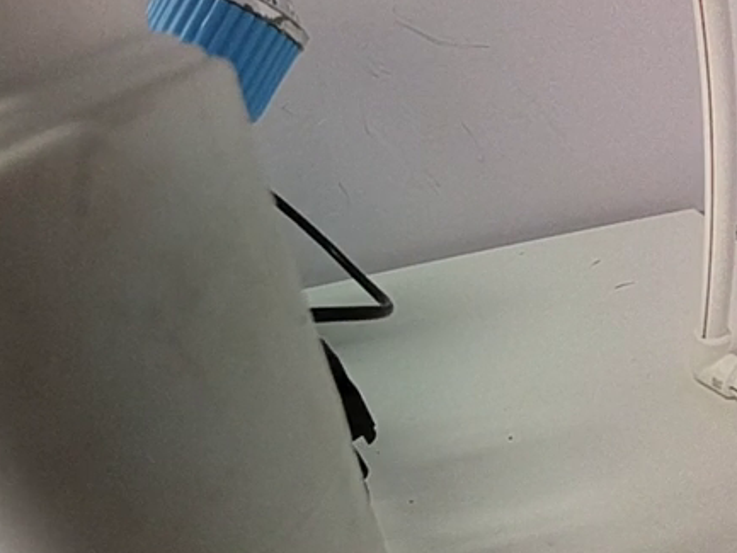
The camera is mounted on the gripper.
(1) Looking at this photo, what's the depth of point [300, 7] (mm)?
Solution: Roughly 630 millimeters.
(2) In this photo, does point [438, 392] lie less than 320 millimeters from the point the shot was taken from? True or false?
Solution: False.
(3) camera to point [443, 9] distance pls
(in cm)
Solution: Roughly 64.1 centimeters.
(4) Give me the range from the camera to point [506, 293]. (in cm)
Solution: Roughly 64.8 centimeters.
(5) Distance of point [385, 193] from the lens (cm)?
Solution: Roughly 73.3 centimeters.
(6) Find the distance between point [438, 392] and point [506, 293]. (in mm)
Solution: Roughly 181 millimeters.
